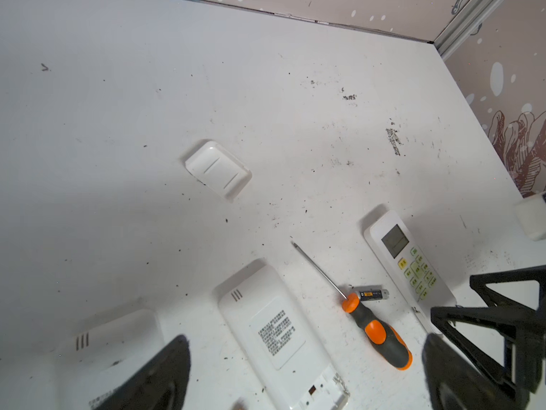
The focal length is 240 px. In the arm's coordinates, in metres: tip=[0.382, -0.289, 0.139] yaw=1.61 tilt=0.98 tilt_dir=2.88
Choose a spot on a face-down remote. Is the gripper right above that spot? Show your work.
Face-down remote: pixel (282, 343)
Where the gripper would land: (244, 339)
Gap right in the image: about 0.030 m
Gap up in the image: about -0.003 m
Image right, in the arm's axes = (cos(yaw), sin(yaw)) = (cos(1.61), sin(1.61)) = (-0.039, 0.999)
Image up, in the arm's axes = (-sin(yaw), cos(yaw)) = (-0.999, -0.039)
Move = gap right * image right + gap up * image up = 0.030 * (-0.039, 0.999) + (-0.003) * (-0.999, -0.039) = (0.002, 0.030) m
Goal = tip + move = (0.382, -0.289) + (0.002, 0.030) = (0.384, -0.259) m
Distance to move = sqrt(0.002^2 + 0.030^2) = 0.030 m
Lined up (within 0.02 m)? 0.030 >= 0.02, so no
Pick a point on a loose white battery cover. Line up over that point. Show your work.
Loose white battery cover: pixel (219, 169)
Where the gripper would land: (244, 339)
Gap right in the image: about -0.038 m
Gap up in the image: about 0.140 m
Image right, in the arm's axes = (cos(yaw), sin(yaw)) = (cos(1.61), sin(1.61)) = (-0.039, 0.999)
Image up, in the arm's axes = (-sin(yaw), cos(yaw)) = (-0.999, -0.039)
Move = gap right * image right + gap up * image up = -0.038 * (-0.039, 0.999) + 0.140 * (-0.999, -0.039) = (-0.138, -0.043) m
Goal = tip + move = (0.382, -0.289) + (-0.138, -0.043) = (0.244, -0.332) m
Distance to move = sqrt((-0.138)^2 + (-0.043)^2) = 0.145 m
Already lined up (within 0.02 m)? 0.145 >= 0.02, so no
